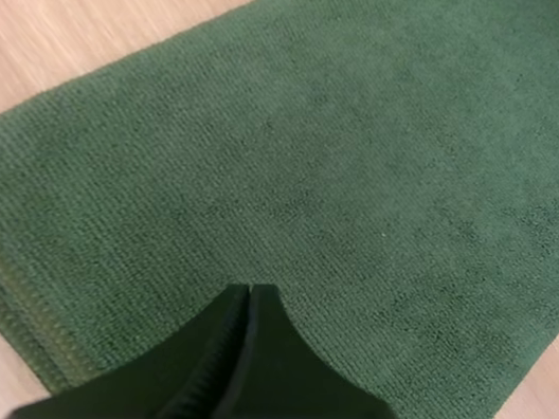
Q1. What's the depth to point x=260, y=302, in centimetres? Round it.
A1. roughly 11cm

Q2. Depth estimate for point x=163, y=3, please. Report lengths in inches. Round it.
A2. roughly 7in

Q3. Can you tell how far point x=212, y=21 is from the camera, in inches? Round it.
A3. roughly 7in

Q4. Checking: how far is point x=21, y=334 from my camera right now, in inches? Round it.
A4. roughly 5in

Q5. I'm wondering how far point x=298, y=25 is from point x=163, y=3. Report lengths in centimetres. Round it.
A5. roughly 6cm

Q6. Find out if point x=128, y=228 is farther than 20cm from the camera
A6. no

